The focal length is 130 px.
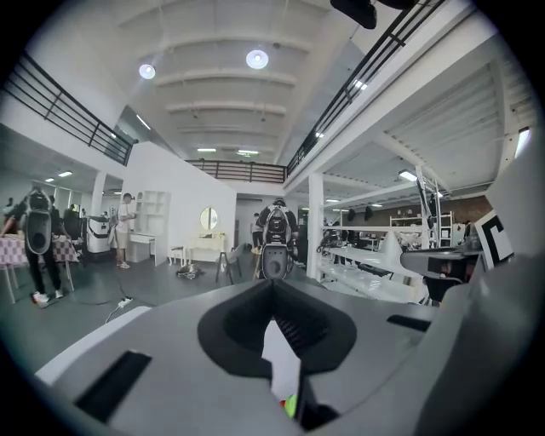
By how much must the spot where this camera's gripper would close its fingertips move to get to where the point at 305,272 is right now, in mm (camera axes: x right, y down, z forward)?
(930, 1534, 3160)

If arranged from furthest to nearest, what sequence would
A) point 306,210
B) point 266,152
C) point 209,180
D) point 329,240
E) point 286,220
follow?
1. point 266,152
2. point 306,210
3. point 209,180
4. point 329,240
5. point 286,220

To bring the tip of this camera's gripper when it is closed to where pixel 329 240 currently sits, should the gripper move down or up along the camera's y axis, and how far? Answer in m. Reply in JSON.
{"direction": "down", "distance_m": 0.513}

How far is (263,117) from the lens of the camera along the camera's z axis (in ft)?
18.908

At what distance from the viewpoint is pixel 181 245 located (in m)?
3.236

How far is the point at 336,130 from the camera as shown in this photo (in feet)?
6.121

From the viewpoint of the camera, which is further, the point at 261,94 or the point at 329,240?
the point at 261,94

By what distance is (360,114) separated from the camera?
134.1 centimetres

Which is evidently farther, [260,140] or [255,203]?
[260,140]

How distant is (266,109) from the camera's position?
5.219m

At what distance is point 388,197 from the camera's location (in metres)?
1.460

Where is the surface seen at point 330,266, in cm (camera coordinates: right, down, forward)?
(133.0, 116.2, 259.5)

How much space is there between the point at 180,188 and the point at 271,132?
6260 mm

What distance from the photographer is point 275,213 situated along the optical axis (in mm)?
1714

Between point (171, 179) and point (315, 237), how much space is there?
14.499 feet

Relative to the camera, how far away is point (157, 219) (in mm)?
3041

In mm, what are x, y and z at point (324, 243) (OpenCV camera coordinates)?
(1166, 634, 2627)

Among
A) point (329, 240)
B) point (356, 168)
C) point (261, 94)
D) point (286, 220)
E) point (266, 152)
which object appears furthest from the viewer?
point (266, 152)

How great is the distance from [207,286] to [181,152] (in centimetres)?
810.1

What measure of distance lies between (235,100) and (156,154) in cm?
420.3

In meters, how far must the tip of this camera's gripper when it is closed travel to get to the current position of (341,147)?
2.499

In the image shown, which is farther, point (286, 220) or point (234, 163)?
point (234, 163)

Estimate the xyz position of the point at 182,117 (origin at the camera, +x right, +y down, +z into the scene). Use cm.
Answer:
(-454.3, -504.9, 495.0)

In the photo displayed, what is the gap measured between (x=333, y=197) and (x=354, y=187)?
1570 millimetres

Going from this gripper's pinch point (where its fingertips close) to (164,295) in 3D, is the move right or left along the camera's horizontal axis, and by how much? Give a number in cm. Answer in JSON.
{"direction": "left", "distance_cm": 174.0}

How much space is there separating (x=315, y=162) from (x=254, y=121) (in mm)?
5339

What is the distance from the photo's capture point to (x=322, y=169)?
2.933 metres
